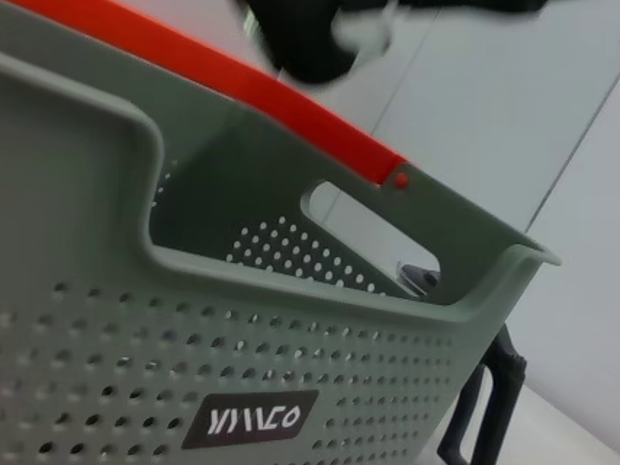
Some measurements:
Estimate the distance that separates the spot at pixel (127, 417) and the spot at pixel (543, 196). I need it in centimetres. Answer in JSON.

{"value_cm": 77}

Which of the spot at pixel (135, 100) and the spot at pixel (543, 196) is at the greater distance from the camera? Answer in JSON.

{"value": "spot at pixel (543, 196)"}

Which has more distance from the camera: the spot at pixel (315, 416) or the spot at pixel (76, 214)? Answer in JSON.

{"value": "spot at pixel (315, 416)"}

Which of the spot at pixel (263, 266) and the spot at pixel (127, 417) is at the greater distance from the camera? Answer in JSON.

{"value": "spot at pixel (263, 266)"}

